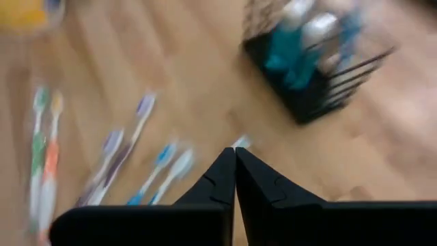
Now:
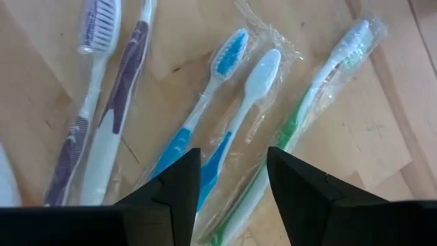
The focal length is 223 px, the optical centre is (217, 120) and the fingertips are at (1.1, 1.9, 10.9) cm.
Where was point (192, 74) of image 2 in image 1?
[151, 163]
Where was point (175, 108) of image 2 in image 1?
[139, 179]
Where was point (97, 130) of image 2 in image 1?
[98, 186]
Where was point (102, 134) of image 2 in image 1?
[99, 188]
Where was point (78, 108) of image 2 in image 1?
[95, 176]
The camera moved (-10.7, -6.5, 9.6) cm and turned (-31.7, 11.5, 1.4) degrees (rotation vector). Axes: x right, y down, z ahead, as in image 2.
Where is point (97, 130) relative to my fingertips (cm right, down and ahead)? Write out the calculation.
Same point in image 1: (98, 186)
Lens distortion: small
With the camera's turn undone = (98, 186) rotated by (31.7, -11.5, -1.4) degrees = (34, 63)
Parallax in y = 63 - 130 = -67 px
Pixels from centre = 63 - 120 = -57 px
Depth = (focal length × move down - pixels from centre × move ahead) / parallax = (223 × (-6.5) - (-57) × 9.6) / (-67) = (-1449.5 - (-547.2)) / (-67) = -902.3 / (-67) = 13.5 cm
Right of the camera = (x - centre x) × depth / focal length = (97 - 217) × 13.5 / 223 = -7.3 cm
Down from the camera = (y - centre y) × depth / focal length = (130 - 120) × 13.5 / 223 = 0.6 cm
Offset = (right, down, depth) - fingertips = (-7.3, 0.6, 13.5) - (1.1, 1.9, 10.9) = (-8.4, -1.3, 2.6) cm
Is that point where the fingertips would close? no
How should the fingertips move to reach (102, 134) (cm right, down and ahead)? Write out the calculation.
Same point in image 1: (99, 188)
Lens distortion: small
With the camera's turn undone = (99, 188) rotated by (31.7, -11.5, -1.4) degrees = (37, 65)
Parallax in y = 65 - 134 = -69 px
Pixels from centre = 65 - 120 = -55 px
Depth = (focal length × move down - pixels from centre × move ahead) / parallax = (223 × (-6.5) - (-55) × 9.6) / (-69) = (-1449.5 - (-528)) / (-69) = -921.5 / (-69) = 13.4 cm
Right of the camera = (x - centre x) × depth / focal length = (102 - 217) × 13.4 / 223 = -6.9 cm
Down from the camera = (y - centre y) × depth / focal length = (134 - 120) × 13.4 / 223 = 0.8 cm
Offset = (right, down, depth) - fingertips = (-6.9, 0.8, 13.4) - (1.1, 1.9, 10.9) = (-8.0, -1.1, 2.5) cm
Is that point where the fingertips would close? no
